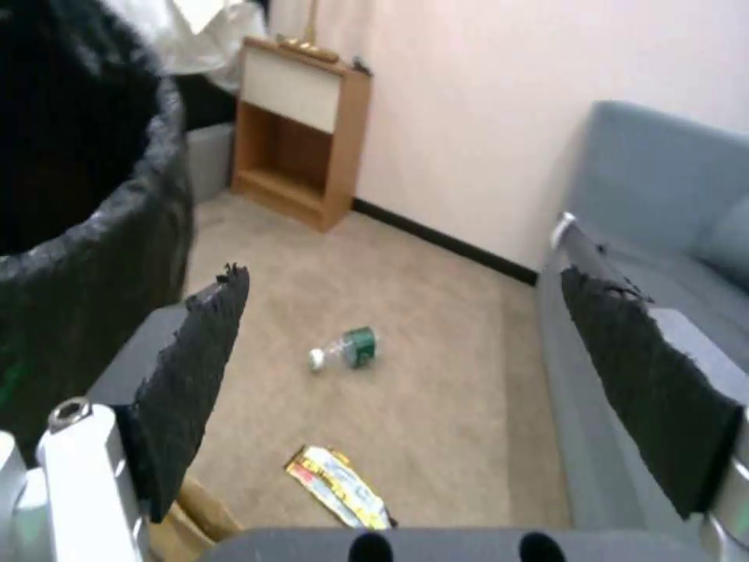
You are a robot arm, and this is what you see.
Determine the length of the small green-labelled bottle.
Answer:
15.2 cm
Can you measure the yellow-silver snack wrapper to the small green-labelled bottle?
Answer:
26.5 cm
Between the small green-labelled bottle and the yellow-silver snack wrapper, which is at greater depth?
Answer:
The small green-labelled bottle
